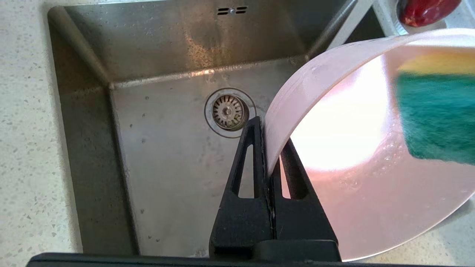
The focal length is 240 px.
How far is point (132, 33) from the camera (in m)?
0.39
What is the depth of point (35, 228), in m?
0.23
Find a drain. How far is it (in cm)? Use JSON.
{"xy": [230, 108], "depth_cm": 54.8}
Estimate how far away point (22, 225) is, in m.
0.23
